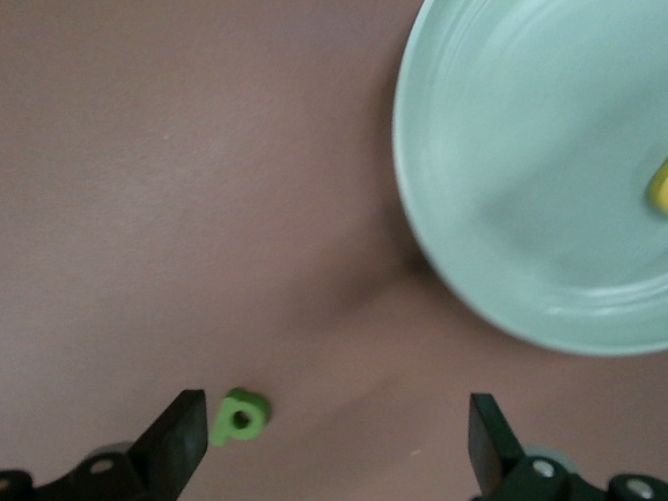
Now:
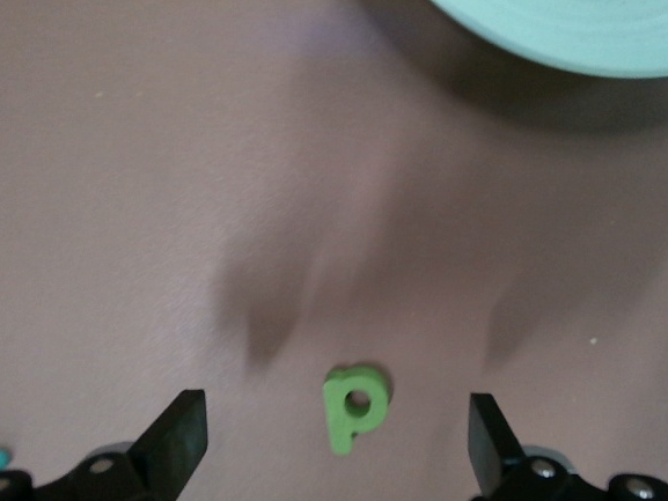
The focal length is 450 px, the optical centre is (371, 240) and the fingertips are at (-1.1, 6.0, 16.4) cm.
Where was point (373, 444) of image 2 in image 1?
[238, 447]
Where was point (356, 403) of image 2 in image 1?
[240, 418]
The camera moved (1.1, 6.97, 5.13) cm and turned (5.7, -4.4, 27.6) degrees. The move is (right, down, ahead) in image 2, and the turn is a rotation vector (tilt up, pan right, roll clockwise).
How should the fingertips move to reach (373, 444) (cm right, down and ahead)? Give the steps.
Match in image 1: (238, 447)
Lens distortion: small
With the camera's turn undone = (238, 447) rotated by (-5.7, 4.4, -27.6) degrees = (393, 532)
Shift in y = 532 - 444 = 88 px
Pixels from centre = 532 - 240 = 292 px
Depth = (focal length × move down - pixels from centre × move ahead) / shift = (450 × 6.97 - 292 × 5.13) / 88 = (3136.5 - 1497.96) / 88 = 1638.54 / 88 = 18.6 cm
Right of the camera = (x - centre x) × depth / focal length = (373 - 371) × 18.6 / 450 = 0.1 cm
Down from the camera = (y - centre y) × depth / focal length = (444 - 240) × 18.6 / 450 = 8.4 cm
Offset = (right, down, depth) - fingertips = (0.1, 8.4, 18.6) - (-1.1, 6.0, 16.4) = (1.2, 2.4, 2.2) cm
Would the fingertips close on that exact spot? no
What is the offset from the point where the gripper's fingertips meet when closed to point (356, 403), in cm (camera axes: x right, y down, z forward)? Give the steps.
Match in image 1: (240, 418)
Lens distortion: small
With the camera's turn undone = (240, 418) rotated by (-5.7, 4.4, -27.6) degrees = (381, 503)
Shift in y = 503 - 403 = 100 px
Pixels from centre = 503 - 240 = 263 px
Depth = (focal length × move down - pixels from centre × move ahead) / shift = (450 × 6.97 - 263 × 5.13) / 100 = (3136.5 - 1349.19) / 100 = 1787.31 / 100 = 17.9 cm
Right of the camera = (x - centre x) × depth / focal length = (356 - 371) × 17.9 / 450 = -0.6 cm
Down from the camera = (y - centre y) × depth / focal length = (403 - 240) × 17.9 / 450 = 6.5 cm
Offset = (right, down, depth) - fingertips = (-0.6, 6.5, 17.9) - (-1.1, 6.0, 16.4) = (0.5, 0.5, 1.5) cm
Would the fingertips close on that exact spot? maybe
